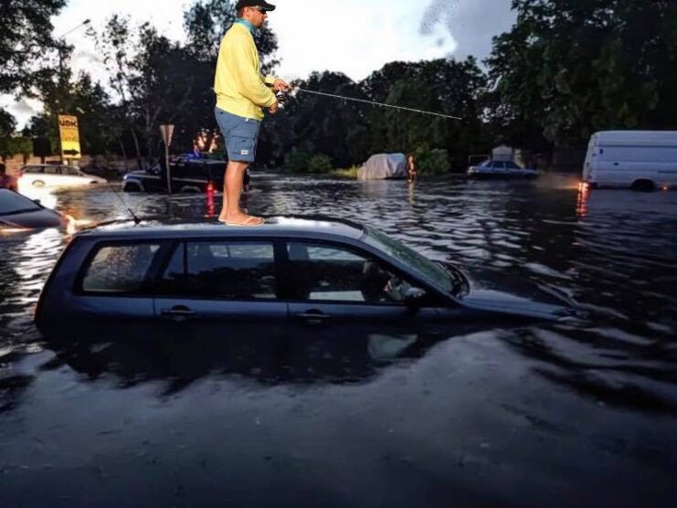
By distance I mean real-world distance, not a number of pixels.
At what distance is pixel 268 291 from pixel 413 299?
1.12 meters

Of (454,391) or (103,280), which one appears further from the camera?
(103,280)

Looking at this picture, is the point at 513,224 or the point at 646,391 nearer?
the point at 646,391

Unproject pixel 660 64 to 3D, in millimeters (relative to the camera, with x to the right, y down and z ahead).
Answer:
(19671, -11597, 37760)

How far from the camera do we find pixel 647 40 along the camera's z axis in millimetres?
37663

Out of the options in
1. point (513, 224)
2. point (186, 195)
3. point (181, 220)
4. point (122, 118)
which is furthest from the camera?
point (122, 118)

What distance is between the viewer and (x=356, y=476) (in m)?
3.04

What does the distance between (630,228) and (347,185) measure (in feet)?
74.7

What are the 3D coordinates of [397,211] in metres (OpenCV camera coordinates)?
(1.70, -1.21, 17.60)

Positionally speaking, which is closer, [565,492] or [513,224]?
[565,492]

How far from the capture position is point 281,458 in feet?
10.5

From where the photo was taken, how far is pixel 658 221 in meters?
14.6

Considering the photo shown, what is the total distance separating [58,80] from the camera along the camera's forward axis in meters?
34.3

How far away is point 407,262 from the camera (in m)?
4.95

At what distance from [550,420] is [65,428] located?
2.83m

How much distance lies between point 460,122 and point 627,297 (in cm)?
5119

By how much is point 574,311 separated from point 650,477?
2815mm

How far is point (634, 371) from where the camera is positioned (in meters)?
4.50

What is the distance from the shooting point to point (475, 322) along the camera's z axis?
4.89 metres

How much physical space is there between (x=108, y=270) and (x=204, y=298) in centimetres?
80

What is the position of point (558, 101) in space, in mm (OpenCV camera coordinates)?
(13993, -9668, 39208)

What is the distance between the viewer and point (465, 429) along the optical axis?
11.5ft

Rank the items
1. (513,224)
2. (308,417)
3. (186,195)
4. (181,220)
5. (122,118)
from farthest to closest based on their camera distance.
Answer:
(122,118) → (186,195) → (513,224) → (181,220) → (308,417)
